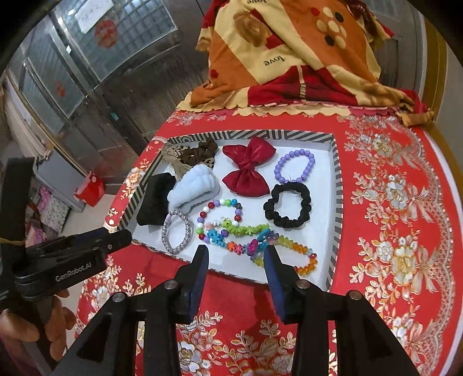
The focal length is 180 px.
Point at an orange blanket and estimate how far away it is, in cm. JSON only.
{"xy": [256, 57], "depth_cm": 37.0}
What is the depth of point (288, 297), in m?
0.07
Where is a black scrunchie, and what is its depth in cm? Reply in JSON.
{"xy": [283, 222], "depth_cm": 21.5}
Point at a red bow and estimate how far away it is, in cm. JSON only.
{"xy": [245, 182], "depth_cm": 25.8}
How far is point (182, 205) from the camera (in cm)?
26.4
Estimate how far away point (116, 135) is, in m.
0.98
